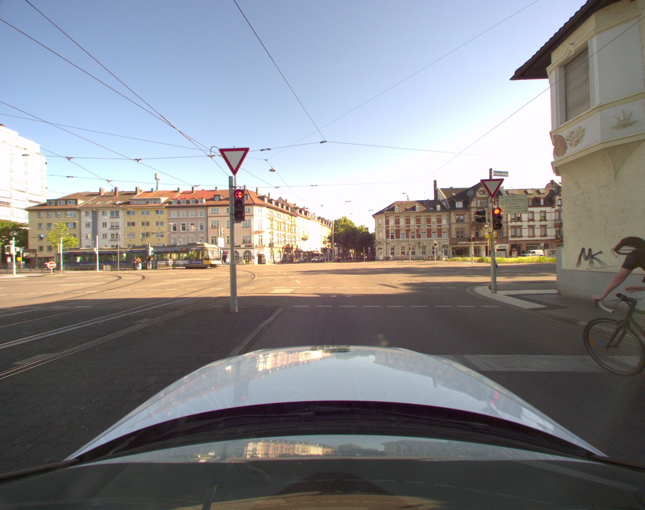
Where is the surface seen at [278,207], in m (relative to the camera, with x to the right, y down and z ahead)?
(-13.90, -13.17, 69.11)

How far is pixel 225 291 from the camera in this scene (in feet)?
33.2

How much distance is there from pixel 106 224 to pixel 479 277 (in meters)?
77.1

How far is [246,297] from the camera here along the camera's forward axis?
27.0 ft

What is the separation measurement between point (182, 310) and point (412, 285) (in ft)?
30.6

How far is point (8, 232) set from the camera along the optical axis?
63987 millimetres

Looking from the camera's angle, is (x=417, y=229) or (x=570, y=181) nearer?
(x=570, y=181)

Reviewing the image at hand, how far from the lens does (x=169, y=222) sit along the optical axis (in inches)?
2297

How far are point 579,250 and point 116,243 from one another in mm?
77871

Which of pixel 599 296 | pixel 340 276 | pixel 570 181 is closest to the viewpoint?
pixel 599 296

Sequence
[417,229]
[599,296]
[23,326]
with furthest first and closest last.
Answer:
1. [417,229]
2. [23,326]
3. [599,296]

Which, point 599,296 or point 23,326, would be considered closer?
point 599,296

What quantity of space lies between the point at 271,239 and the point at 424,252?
3696 centimetres

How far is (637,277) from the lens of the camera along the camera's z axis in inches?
106

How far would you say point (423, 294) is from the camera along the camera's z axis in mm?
8789

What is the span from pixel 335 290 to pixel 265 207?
2114 inches

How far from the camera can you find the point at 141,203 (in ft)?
194

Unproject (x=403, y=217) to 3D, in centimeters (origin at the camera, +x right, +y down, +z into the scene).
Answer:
(1833, -845, 5761)

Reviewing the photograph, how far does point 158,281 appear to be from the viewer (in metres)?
15.0

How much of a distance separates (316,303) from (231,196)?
3871 mm

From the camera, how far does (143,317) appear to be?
19.2ft

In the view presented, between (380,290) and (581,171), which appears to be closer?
(581,171)

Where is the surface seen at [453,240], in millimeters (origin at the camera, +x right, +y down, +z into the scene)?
(29986, -3058, 57200)
